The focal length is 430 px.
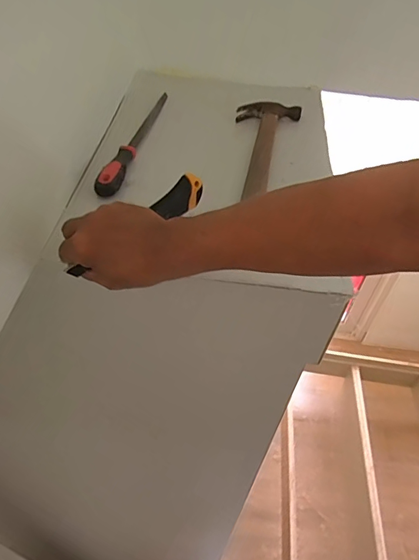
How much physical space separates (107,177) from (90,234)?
0.17 m

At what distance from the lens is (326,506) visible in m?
2.25

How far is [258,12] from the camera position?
2.413 feet

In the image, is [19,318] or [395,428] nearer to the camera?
[19,318]

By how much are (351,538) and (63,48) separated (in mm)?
2390

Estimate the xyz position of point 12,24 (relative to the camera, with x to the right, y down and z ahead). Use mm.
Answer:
(-405, -523, 891)

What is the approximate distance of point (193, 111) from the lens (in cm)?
69.1

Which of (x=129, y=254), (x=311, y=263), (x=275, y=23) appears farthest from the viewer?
(x=275, y=23)

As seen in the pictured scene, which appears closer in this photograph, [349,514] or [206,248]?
[206,248]

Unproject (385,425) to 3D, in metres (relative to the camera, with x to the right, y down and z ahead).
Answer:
(1.033, 0.854, 2.545)

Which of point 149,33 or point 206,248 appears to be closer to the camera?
point 206,248

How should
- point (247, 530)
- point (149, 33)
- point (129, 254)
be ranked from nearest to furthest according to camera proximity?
point (129, 254) < point (149, 33) < point (247, 530)

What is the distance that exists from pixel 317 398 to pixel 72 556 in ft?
5.09

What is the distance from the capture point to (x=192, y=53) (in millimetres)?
854

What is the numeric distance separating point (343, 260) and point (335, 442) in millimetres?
2467

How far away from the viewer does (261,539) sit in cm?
212.2

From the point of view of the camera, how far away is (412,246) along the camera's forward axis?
1.029ft

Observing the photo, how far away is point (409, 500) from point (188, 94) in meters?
2.41

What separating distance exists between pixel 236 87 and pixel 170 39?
0.19 m

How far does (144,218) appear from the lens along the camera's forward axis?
421mm

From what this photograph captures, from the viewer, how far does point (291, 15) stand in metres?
0.71

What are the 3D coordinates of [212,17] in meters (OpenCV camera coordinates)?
(0.006, -0.471, 0.782)

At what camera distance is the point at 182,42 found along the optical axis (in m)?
0.84
